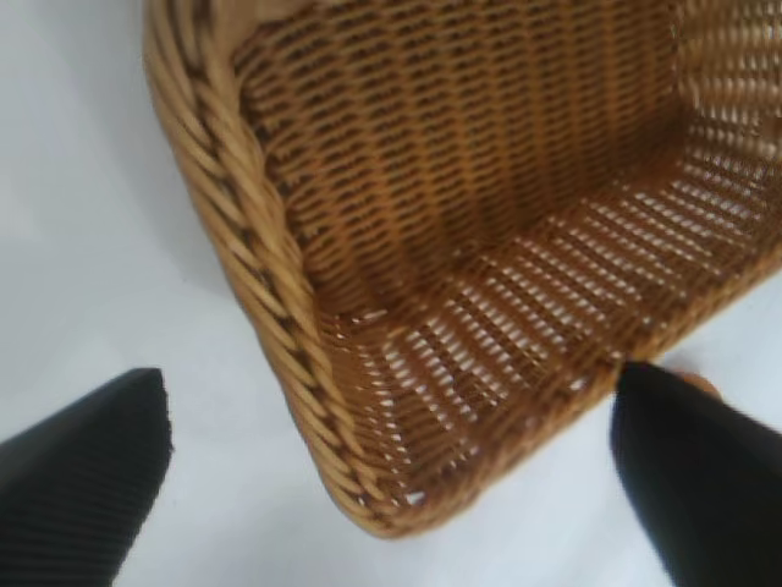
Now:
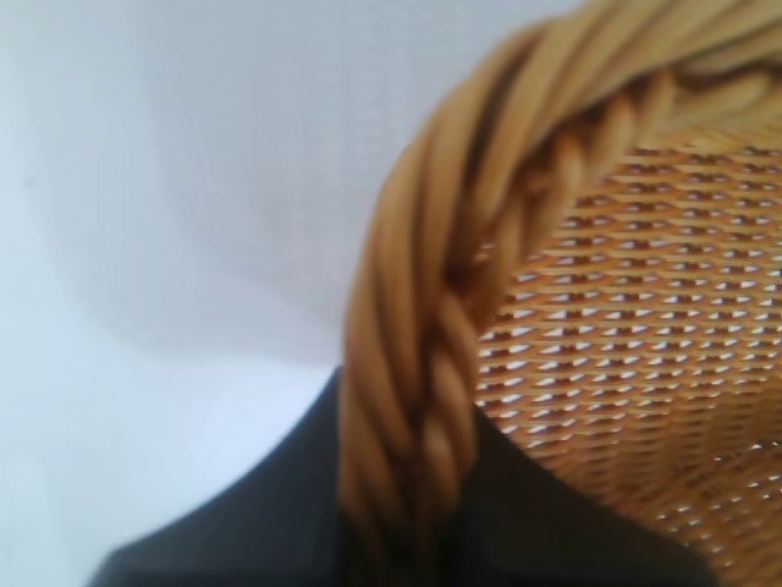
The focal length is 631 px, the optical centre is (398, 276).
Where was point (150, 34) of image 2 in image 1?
out of view
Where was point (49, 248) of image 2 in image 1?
out of view
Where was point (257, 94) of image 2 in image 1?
out of view
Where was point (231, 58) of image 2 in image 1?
out of view
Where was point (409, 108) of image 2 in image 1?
out of view
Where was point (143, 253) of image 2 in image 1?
out of view
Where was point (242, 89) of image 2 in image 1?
out of view
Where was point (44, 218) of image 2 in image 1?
out of view
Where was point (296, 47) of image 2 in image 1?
out of view
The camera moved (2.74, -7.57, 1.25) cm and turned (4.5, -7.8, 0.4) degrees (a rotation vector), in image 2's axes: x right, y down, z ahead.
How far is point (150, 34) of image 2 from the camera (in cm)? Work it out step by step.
In image 1: out of view, so can't triangulate
Depth by eye ≈ 18.2 cm
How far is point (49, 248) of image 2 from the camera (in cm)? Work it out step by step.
In image 1: out of view, so can't triangulate
Depth by eye ≈ 18.9 cm
